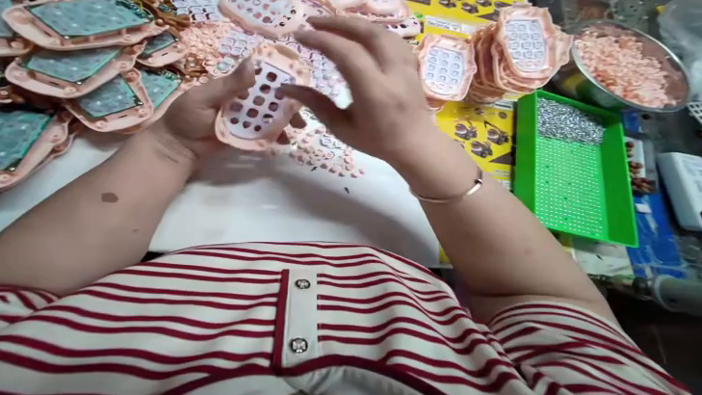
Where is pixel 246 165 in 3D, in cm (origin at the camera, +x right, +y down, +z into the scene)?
(-11.1, -4.4, 32.1)

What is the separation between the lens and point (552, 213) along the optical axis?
1.450ft

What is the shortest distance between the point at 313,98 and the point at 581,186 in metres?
0.435

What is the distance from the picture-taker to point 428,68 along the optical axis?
0.347 meters

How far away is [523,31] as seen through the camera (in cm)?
34.2

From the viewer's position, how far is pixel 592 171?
47.7 centimetres

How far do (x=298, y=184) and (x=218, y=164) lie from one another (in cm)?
8.9

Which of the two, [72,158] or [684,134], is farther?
[684,134]

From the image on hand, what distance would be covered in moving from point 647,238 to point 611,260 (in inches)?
3.42

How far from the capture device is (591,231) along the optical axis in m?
0.462

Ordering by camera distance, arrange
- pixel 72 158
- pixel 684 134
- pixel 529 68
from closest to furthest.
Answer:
pixel 72 158, pixel 529 68, pixel 684 134

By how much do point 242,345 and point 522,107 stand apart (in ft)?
1.554

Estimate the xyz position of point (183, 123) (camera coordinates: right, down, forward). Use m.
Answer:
(-0.125, -0.071, 0.210)

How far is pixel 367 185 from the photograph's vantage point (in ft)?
1.198

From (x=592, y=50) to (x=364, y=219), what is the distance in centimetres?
49.8

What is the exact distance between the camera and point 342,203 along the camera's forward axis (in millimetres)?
357

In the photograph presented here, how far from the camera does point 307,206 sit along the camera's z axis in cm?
34.4

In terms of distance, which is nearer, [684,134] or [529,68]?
[529,68]

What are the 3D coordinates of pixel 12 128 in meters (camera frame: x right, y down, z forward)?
(-0.281, -0.071, 0.220)

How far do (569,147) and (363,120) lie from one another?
0.410 meters

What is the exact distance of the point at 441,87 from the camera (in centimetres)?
35.0

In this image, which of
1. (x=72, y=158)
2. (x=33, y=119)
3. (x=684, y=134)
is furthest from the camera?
(x=684, y=134)

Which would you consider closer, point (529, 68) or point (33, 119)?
point (33, 119)
